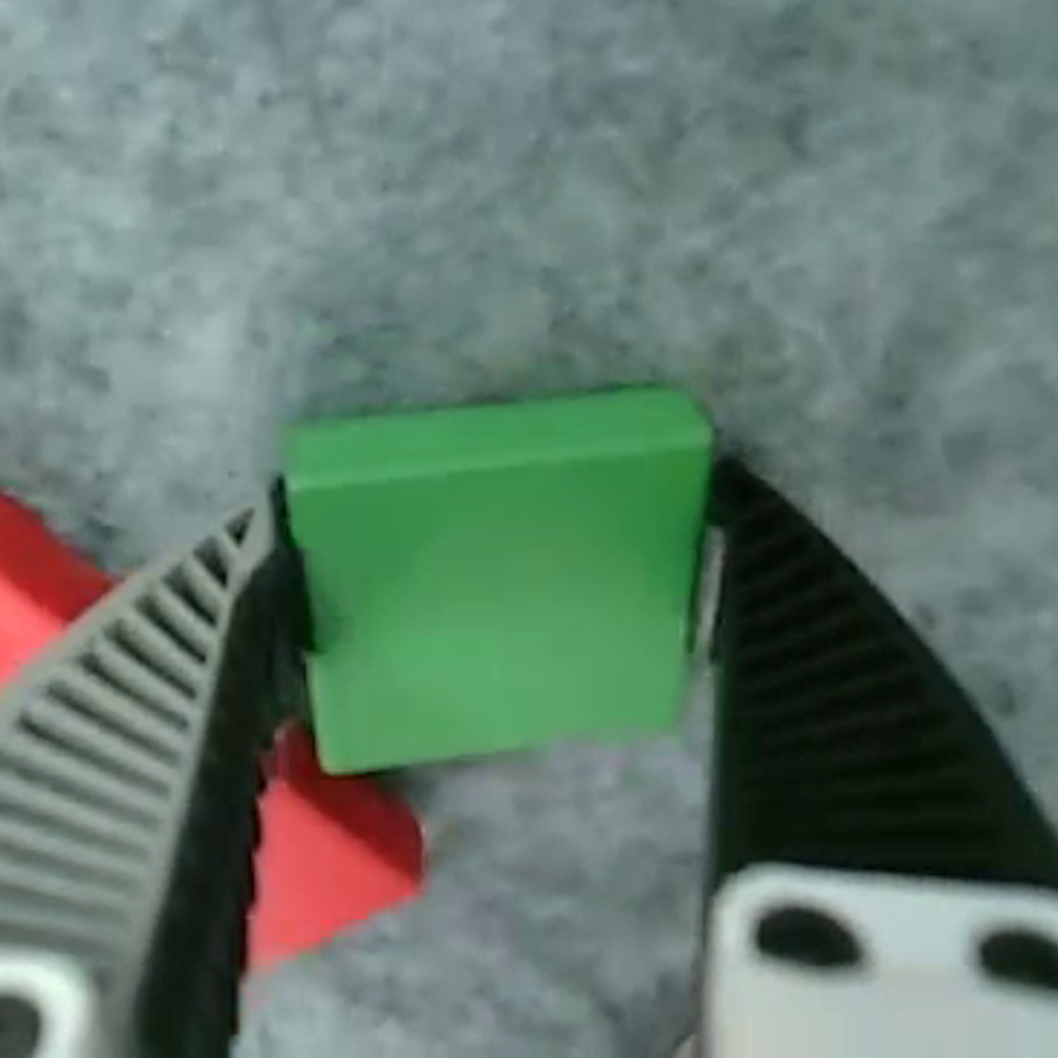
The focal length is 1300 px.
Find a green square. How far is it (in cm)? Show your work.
Location: (498, 568)
Opposite edges: (308, 600), (704, 558)
Span in the image = √((704 − 308)² + (600 − 558)²) = 398 px
True span ≈ 3.5 cm
Depth = focal length × true span / span in the image = 1300 × 3.5 / 398 = 11.4 cm
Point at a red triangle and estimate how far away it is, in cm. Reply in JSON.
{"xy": [1, 579], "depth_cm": 11.6}
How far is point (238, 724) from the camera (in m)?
0.096
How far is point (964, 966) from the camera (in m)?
0.072
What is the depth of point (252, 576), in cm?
10.5
